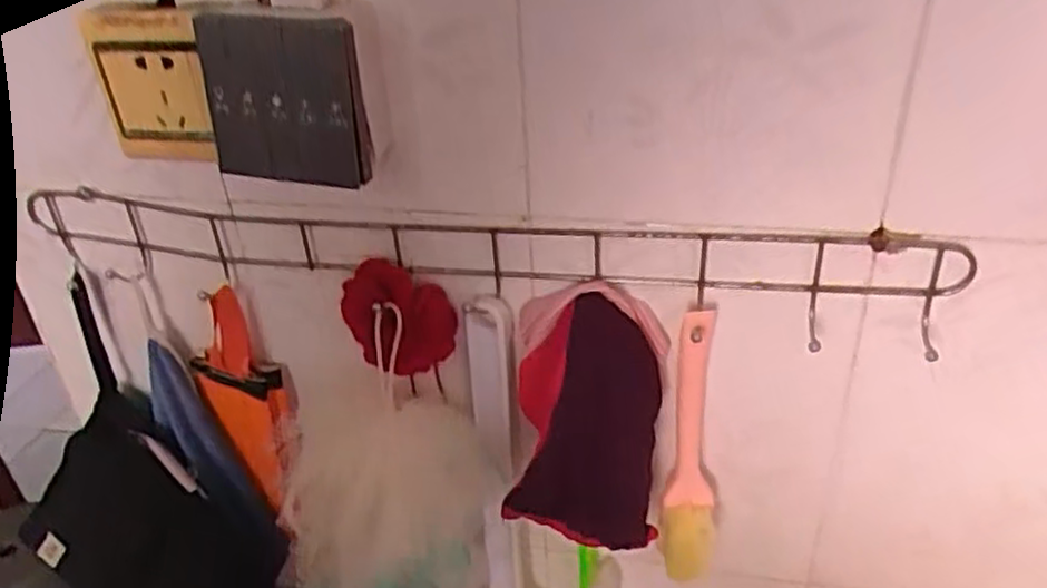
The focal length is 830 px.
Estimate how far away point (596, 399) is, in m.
0.47
